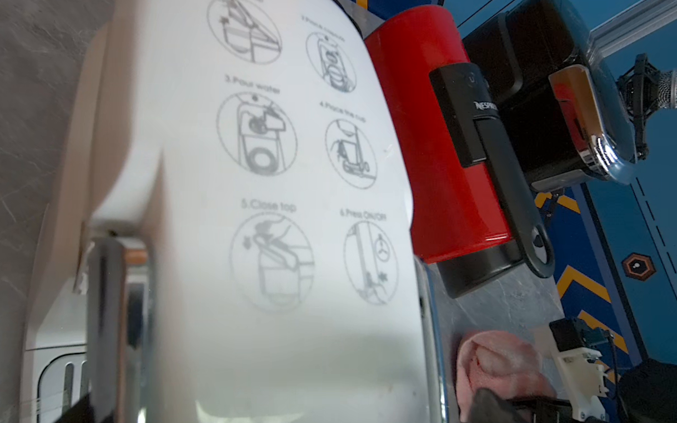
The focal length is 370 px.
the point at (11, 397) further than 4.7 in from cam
Yes
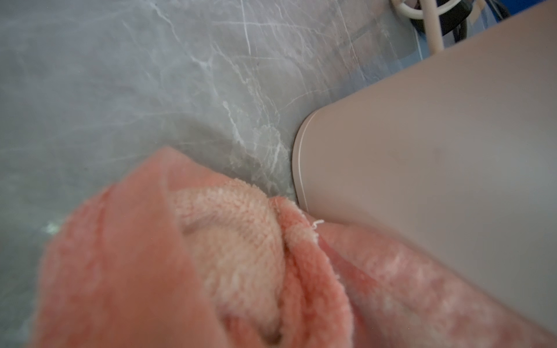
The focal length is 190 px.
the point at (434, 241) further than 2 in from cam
Yes
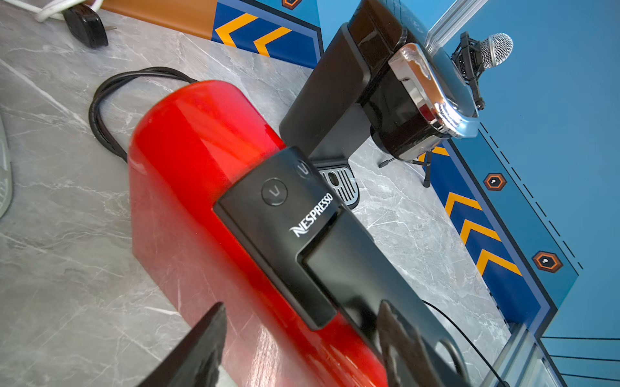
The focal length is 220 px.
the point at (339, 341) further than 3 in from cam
Yes
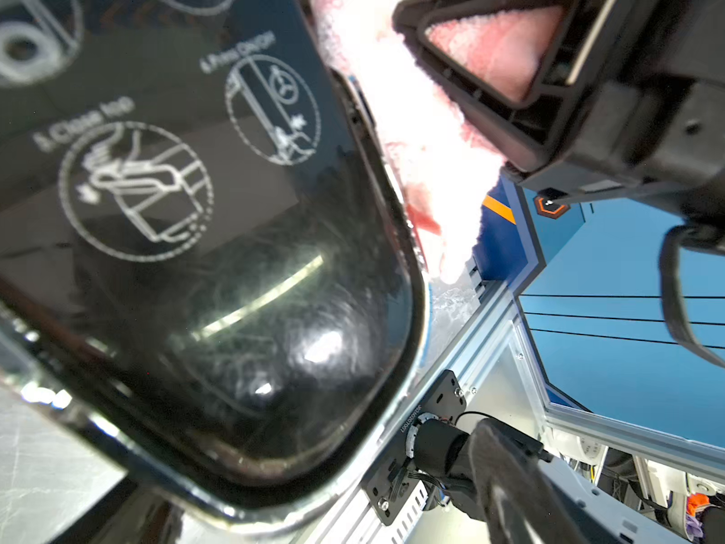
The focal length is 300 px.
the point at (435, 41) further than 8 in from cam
No
